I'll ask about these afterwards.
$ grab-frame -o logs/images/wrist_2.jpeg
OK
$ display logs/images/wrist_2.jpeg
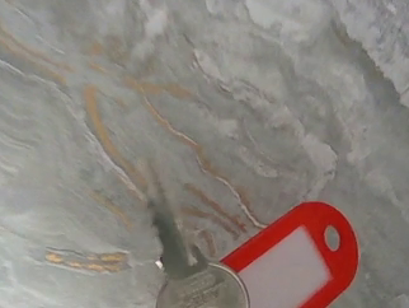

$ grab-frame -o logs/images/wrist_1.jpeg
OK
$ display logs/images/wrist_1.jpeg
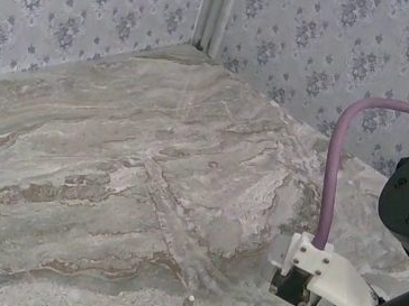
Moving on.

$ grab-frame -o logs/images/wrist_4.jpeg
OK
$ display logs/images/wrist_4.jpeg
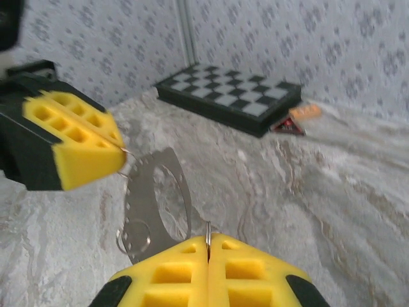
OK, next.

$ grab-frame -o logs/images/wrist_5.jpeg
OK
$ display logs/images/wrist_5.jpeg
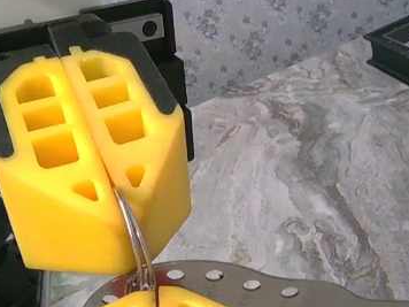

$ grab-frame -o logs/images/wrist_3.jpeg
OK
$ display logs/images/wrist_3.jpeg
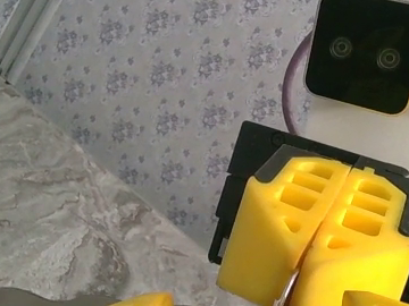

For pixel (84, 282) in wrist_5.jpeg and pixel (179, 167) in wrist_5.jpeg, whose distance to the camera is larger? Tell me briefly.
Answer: The farther one is pixel (84, 282) in wrist_5.jpeg.
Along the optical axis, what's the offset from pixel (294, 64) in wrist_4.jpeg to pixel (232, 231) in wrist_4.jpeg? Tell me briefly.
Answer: That's about -0.268 m.
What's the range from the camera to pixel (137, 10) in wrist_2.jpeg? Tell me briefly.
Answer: The camera is 0.145 m from pixel (137, 10) in wrist_2.jpeg.
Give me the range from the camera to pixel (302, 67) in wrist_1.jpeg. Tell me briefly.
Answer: Around 0.799 m.
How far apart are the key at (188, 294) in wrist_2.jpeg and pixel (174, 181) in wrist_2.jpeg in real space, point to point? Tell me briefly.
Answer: approx 0.044 m
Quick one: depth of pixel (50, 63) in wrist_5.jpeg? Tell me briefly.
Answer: Somewhere near 0.125 m.
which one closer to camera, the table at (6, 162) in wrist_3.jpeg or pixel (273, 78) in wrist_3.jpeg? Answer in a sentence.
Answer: The table at (6, 162) in wrist_3.jpeg is closer to the camera.
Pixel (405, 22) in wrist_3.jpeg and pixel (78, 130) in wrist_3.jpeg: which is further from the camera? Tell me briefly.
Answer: Pixel (78, 130) in wrist_3.jpeg is further.
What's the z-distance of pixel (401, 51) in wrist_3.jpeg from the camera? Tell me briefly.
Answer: Roughly 0.155 m.
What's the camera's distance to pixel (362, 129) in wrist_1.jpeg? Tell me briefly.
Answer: Its depth is about 0.754 m.
